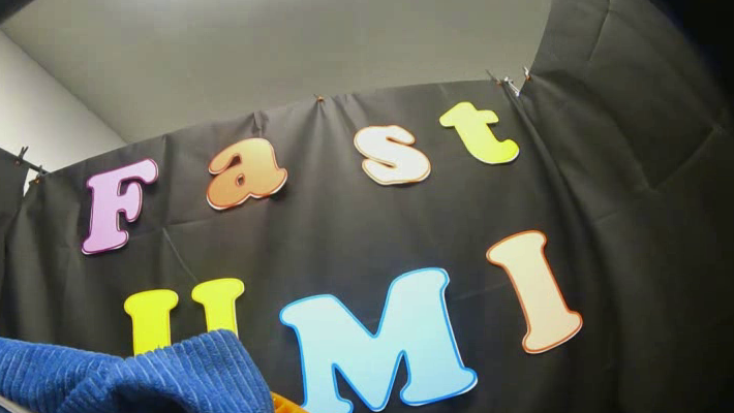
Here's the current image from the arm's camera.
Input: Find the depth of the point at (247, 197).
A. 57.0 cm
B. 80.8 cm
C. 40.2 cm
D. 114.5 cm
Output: B
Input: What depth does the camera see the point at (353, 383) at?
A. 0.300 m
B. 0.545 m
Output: B
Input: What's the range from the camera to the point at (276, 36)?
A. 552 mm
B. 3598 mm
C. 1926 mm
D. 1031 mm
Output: C
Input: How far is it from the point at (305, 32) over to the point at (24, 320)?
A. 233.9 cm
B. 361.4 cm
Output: A
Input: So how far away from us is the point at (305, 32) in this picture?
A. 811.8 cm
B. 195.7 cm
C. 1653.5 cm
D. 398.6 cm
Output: B
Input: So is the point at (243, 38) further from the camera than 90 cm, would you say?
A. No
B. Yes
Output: B
